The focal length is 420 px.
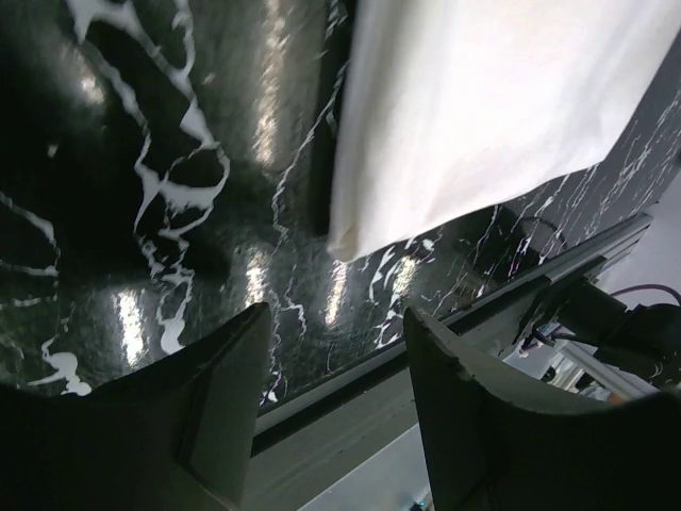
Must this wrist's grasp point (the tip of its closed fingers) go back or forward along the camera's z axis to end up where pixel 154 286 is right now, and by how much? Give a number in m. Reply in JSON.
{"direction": "back", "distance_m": 0.019}

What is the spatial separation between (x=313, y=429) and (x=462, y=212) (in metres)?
0.169

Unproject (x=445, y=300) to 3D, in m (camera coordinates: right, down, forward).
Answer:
(0.073, 0.029, 0.294)

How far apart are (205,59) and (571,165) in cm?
24.7

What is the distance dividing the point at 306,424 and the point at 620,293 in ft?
2.415

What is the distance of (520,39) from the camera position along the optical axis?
159 millimetres

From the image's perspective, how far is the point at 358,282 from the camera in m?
0.206

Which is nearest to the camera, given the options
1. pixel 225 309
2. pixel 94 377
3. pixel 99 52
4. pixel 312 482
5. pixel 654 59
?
pixel 99 52

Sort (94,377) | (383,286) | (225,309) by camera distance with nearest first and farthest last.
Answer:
(94,377) → (225,309) → (383,286)

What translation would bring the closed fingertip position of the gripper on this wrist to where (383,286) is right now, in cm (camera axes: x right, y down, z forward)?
(2.4, -0.4, 7.6)

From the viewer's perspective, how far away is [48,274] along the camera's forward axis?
0.107 metres

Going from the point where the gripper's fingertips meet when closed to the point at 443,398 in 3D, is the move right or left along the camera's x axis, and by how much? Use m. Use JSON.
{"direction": "right", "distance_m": 0.025}

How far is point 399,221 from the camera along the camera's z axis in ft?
0.535

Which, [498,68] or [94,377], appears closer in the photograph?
[94,377]

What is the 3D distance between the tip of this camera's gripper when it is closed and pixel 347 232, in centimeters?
3.1

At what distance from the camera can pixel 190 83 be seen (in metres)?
0.103

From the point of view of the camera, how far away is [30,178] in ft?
0.304

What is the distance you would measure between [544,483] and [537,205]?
0.288 metres

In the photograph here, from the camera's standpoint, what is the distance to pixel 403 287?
242 millimetres

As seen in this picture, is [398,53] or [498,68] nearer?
[398,53]

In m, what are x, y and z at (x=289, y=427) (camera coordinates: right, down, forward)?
(-0.032, 0.102, 0.251)

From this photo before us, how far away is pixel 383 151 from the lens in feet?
0.439

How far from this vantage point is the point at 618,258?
0.666 metres

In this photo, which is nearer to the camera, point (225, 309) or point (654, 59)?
point (225, 309)

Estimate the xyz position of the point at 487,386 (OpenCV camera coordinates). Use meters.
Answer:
(0.027, 0.024, 0.077)

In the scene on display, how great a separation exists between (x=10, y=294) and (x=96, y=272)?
20 millimetres

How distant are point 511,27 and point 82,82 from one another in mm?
142
